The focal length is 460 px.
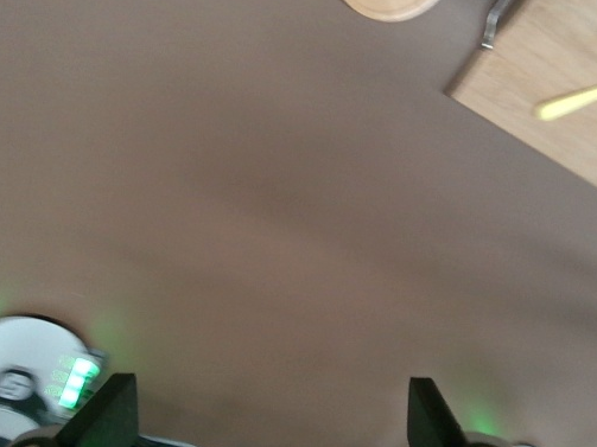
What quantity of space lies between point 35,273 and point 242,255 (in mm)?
289

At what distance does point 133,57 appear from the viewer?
0.496 m

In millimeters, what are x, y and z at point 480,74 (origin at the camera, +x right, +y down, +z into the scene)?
(210, -173, 529)

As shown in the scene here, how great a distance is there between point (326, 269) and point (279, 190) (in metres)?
0.154

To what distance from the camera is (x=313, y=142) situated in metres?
0.571

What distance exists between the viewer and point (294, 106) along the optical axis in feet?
1.782

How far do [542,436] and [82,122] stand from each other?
43.70 inches

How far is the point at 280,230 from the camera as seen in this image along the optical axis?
0.639 m

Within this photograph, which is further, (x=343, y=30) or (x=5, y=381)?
(x=5, y=381)

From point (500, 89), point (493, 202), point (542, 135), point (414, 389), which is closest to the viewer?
point (414, 389)

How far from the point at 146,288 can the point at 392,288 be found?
0.372 m

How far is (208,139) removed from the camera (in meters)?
0.555

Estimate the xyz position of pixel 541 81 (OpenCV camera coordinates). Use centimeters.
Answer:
(28.8, -16.9, 54.0)

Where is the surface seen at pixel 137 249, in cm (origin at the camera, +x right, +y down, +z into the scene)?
(-22.2, 3.6, 63.3)

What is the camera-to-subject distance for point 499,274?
0.724 metres

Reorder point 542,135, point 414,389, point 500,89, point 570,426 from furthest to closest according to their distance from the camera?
1. point 570,426
2. point 542,135
3. point 500,89
4. point 414,389

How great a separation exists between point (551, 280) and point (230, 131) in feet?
1.866

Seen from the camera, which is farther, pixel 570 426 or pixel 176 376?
pixel 570 426

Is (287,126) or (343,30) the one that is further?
(287,126)

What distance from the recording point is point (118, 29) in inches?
18.87

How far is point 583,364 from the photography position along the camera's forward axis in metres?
0.881

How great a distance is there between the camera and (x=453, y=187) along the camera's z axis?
0.626m

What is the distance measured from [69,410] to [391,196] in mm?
569
